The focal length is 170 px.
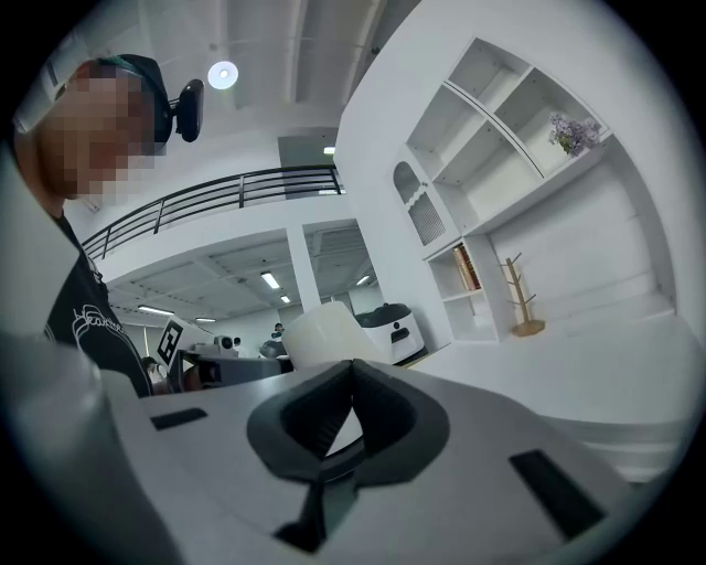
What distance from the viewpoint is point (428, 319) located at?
1.36m

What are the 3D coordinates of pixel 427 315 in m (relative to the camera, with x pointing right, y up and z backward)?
(0.648, -0.302, -1.366)

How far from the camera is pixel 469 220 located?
0.72 metres

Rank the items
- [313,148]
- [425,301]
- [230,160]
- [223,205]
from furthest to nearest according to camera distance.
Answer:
[313,148]
[230,160]
[223,205]
[425,301]

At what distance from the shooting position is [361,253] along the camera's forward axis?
13.276 ft

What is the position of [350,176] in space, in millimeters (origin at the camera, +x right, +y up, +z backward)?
(-42, 1509, -2175)

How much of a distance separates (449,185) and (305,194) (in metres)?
2.51

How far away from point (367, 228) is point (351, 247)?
1.54 metres

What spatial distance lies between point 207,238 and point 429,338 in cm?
275.9

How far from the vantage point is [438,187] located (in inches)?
28.55

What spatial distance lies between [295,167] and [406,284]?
2.81 metres

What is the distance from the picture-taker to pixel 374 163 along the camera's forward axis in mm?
1552

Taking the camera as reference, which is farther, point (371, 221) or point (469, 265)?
point (371, 221)

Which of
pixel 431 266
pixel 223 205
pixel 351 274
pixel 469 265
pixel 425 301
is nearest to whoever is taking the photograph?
pixel 469 265

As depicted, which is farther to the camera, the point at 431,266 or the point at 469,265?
the point at 431,266

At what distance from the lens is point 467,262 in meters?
0.70

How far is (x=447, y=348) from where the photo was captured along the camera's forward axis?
2.622 feet

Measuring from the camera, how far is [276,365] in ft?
0.51

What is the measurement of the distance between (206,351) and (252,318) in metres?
6.55

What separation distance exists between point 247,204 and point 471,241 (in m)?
2.90

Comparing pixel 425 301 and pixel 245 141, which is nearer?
pixel 425 301

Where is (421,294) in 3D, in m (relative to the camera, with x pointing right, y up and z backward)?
(0.602, -0.119, -1.394)

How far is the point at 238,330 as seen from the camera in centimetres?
527.5
